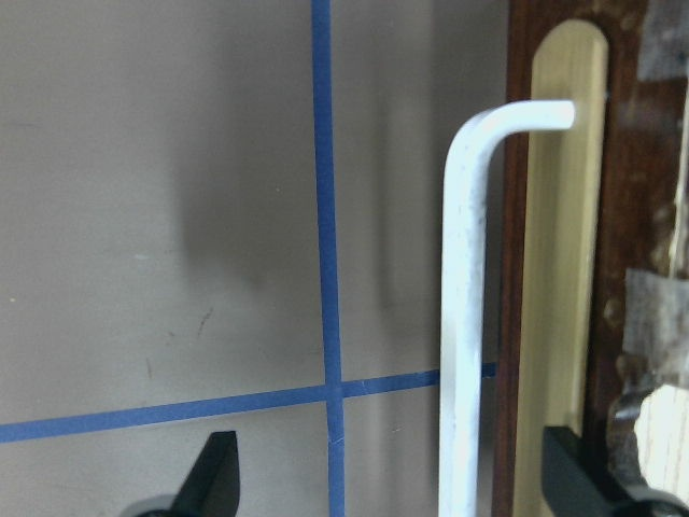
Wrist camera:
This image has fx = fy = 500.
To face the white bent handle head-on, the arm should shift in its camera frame up.
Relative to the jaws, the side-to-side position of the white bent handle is 27 millimetres right.
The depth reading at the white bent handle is 146 millimetres.
